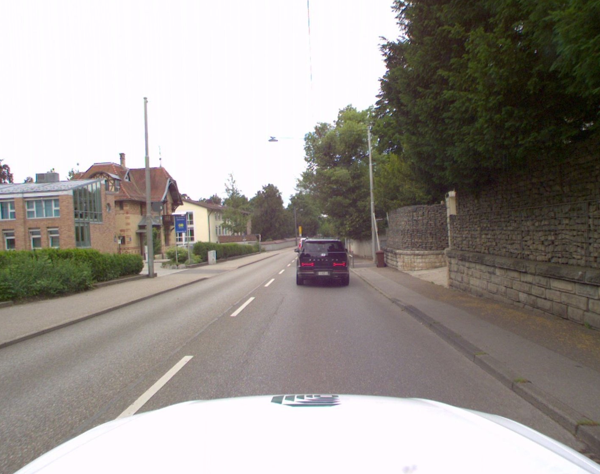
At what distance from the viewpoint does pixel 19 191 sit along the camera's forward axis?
33.2m

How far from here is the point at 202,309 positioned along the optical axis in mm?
9792

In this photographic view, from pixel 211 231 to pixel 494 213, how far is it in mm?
70281

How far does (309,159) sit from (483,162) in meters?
27.9

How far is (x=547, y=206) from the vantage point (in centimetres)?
733

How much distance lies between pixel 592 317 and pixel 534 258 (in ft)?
6.37

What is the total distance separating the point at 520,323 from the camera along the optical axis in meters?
6.66

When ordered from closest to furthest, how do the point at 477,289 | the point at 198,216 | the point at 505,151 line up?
the point at 505,151, the point at 477,289, the point at 198,216

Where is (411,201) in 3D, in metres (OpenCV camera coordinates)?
(5.59, -1.74, 20.77)

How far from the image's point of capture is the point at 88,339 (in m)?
7.18

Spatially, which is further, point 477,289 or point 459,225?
point 459,225

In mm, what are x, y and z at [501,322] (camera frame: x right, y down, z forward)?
(3342, 1405, 6850)

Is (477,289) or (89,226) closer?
(477,289)

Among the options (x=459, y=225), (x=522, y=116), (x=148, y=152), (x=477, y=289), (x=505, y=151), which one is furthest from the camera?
(x=148, y=152)

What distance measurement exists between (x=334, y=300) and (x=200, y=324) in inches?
170

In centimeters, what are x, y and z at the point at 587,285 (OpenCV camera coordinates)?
(424, 71, 610)

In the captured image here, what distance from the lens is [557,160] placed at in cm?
731

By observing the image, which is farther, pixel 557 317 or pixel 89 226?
pixel 89 226

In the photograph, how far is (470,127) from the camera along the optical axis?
659 cm

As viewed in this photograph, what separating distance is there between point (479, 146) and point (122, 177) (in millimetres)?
44865

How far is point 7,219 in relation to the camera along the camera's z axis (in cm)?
3248

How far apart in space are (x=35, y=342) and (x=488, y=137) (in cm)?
832

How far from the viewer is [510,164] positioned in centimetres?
661
